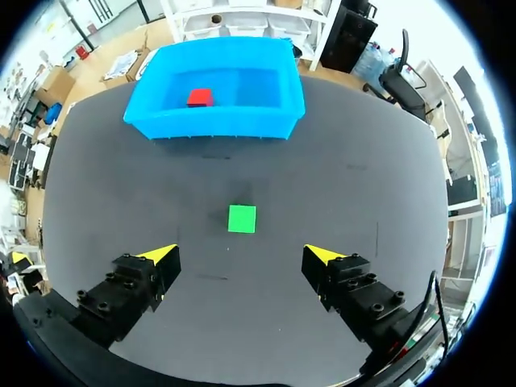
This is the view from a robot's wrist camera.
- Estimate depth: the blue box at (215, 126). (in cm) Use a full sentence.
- Along the camera's viewing axis, the blue box at (215, 126) is 20.1 centimeters out.
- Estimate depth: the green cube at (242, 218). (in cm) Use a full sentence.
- Along the camera's viewing axis, the green cube at (242, 218) is 18.2 centimeters out.
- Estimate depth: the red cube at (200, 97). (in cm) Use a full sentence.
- Along the camera's viewing axis, the red cube at (200, 97) is 20.9 centimeters out.
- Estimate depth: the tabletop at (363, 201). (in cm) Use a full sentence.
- Along the camera's viewing axis, the tabletop at (363, 201) is 21.4 centimeters out.
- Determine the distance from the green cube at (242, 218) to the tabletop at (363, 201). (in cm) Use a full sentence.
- Measured in 3D, the distance from the green cube at (242, 218) to the tabletop at (363, 201) is 18.2 centimeters.
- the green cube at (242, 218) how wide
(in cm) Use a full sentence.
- Measured across, the green cube at (242, 218) comes to 3.0 centimeters.
